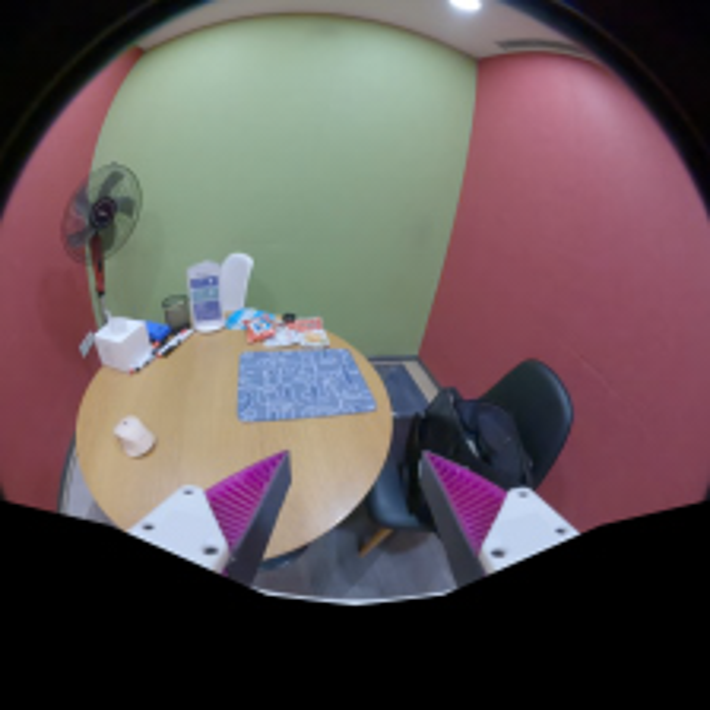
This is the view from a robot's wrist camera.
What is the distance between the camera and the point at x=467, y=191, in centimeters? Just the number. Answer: 144.1
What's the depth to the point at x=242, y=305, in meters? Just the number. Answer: 1.099
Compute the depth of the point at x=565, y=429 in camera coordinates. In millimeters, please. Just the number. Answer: 591
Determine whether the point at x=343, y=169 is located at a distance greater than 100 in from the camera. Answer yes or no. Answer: No
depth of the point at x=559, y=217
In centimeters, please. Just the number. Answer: 87.3
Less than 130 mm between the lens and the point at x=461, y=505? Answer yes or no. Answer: Yes
